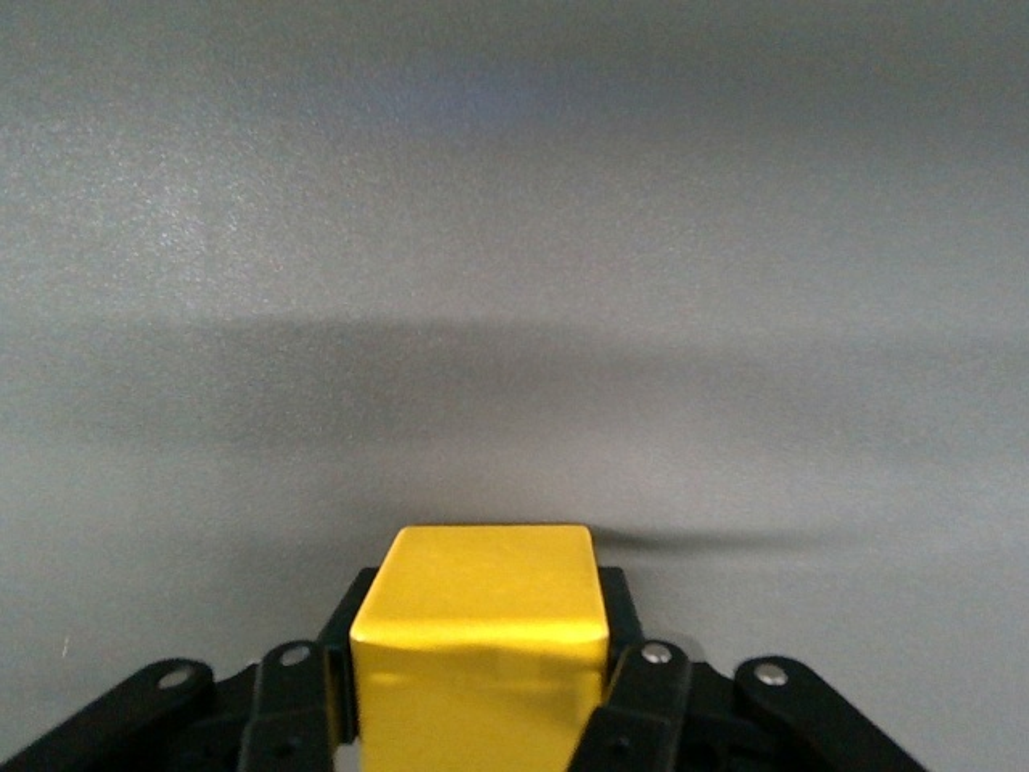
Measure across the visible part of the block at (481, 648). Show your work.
Physical span ≈ 4.7 cm
Endpoints: (351, 648), (608, 648)
Apparent span = 608 − 351 = 257 px
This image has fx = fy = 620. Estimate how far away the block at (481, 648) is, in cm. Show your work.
Depth = focal length × physical span ÷ apparent span = 620 × 4.7 ÷ 257 = 11.3 cm
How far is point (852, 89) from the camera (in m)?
0.144
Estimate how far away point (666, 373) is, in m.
0.155
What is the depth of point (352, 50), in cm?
14.2
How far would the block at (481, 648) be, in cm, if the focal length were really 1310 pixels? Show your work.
Depth = focal length × physical span ÷ apparent span = 1310 × 4.7 ÷ 257 = 24.0 cm
